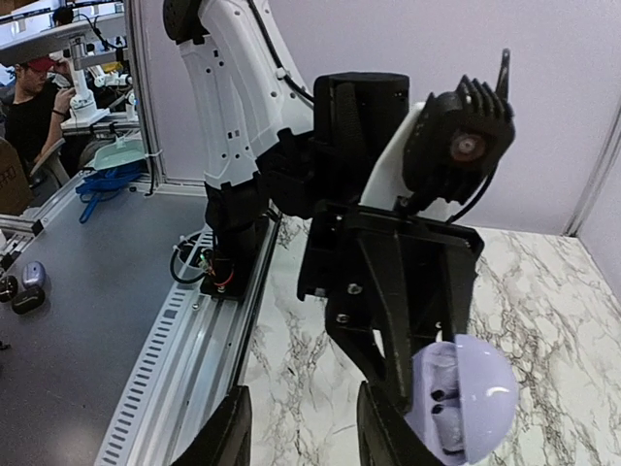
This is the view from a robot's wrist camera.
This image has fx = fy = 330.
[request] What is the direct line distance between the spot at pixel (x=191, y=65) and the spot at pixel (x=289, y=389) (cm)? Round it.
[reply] 40 centimetres.
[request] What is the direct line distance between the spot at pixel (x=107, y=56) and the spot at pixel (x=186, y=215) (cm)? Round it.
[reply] 45 centimetres.
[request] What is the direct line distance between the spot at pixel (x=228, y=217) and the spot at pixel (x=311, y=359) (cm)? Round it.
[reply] 21 centimetres.
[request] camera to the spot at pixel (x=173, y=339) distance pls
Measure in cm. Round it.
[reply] 41 centimetres.
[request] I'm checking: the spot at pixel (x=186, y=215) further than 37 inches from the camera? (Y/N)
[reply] N.
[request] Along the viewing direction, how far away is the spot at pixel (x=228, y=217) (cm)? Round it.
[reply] 43 centimetres.
